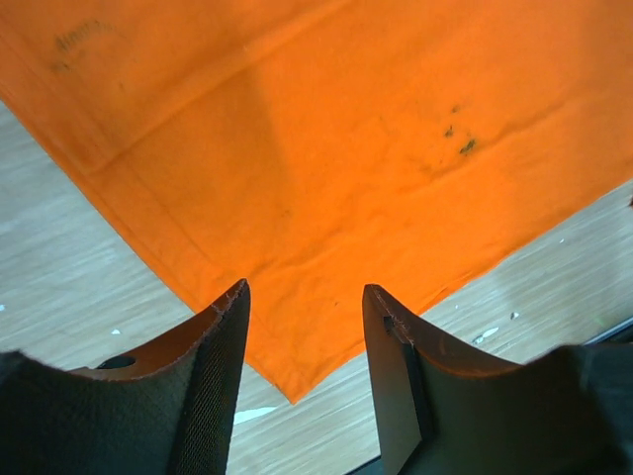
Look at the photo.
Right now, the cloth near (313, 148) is 10.6 cm from the gripper tips.
